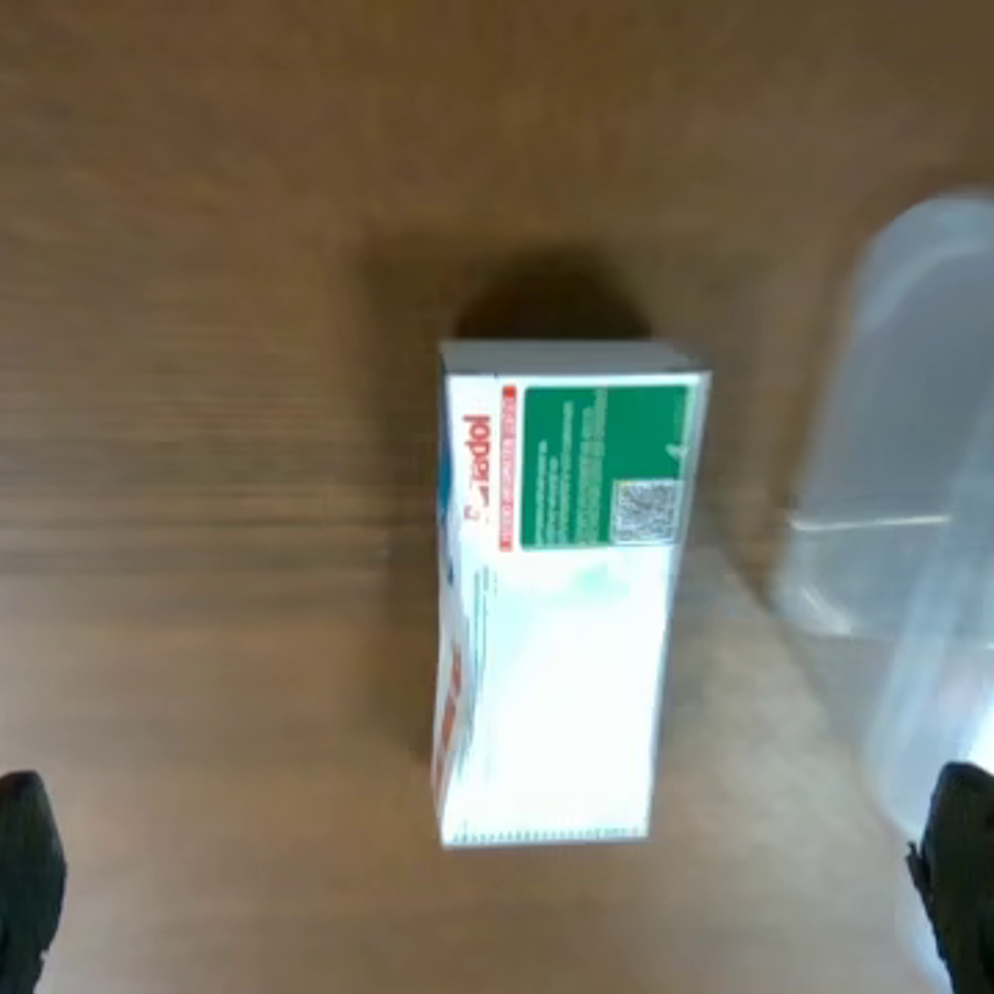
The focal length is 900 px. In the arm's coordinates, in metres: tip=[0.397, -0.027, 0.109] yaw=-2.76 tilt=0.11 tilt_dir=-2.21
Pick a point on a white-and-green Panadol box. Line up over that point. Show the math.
White-and-green Panadol box: at (572, 415)
Where the gripper would land: (455, 496)
Offset right in the image ≈ 0.022 m
Offset up in the image ≈ 0.016 m
Image right, in the arm's axes = (cos(yaw), sin(yaw)) = (cos(-2.76), sin(-2.76)) = (-0.928, -0.372)
Image up, in the arm's axes = (-sin(yaw), cos(yaw)) = (0.372, -0.928)
Move = offset right × image right + offset up × image up = 0.022 × (-0.928, -0.372) + 0.016 × (0.372, -0.928) = (-0.014, -0.023) m
Target = tip + move = (0.397, -0.027) + (-0.014, -0.023) = (0.383, -0.050) m
Distance to move = √((-0.014)² + (-0.023)²) = 0.027 m
Lined up before the move (within 0.02 m)? 0.027 ≥ 0.02, so no
